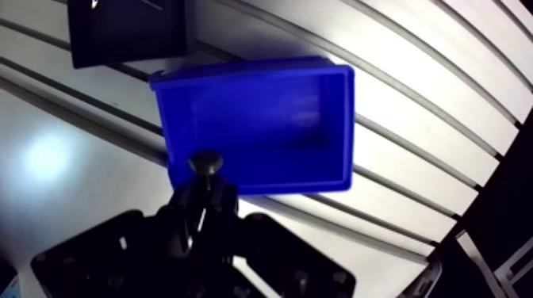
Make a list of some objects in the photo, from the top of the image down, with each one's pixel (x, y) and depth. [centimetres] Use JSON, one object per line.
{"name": "black plastic bin", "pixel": [102, 32], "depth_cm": 25.7}
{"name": "blue plastic bin", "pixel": [282, 126], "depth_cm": 30.2}

